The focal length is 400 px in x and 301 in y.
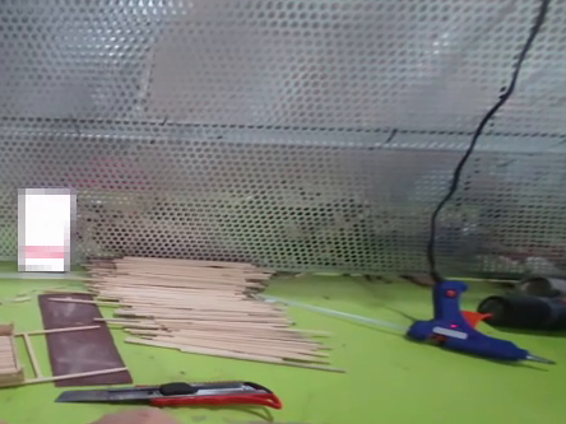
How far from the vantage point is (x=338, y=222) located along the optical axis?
850mm

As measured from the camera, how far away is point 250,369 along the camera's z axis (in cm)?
43.3

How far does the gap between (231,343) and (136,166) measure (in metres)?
0.525

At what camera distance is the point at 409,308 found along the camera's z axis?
0.727m

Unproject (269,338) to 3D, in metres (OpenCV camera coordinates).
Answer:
(0.000, 0.188, 0.505)

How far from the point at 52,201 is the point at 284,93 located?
49.9 centimetres

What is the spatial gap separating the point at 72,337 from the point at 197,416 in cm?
17.3

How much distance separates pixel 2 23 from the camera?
0.902 m

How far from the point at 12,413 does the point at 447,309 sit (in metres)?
0.543

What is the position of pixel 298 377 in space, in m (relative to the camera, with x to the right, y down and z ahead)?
(0.030, 0.218, 0.443)

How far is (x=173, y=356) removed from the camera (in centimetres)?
41.2

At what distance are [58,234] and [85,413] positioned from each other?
1.150ft

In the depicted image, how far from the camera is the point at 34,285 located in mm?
495

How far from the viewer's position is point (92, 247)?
70.7cm

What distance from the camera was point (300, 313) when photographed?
60.9 cm

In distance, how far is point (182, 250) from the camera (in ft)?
2.465

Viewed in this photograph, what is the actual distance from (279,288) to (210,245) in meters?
0.158

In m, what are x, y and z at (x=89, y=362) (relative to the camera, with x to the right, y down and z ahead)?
(-0.163, 0.189, 0.351)
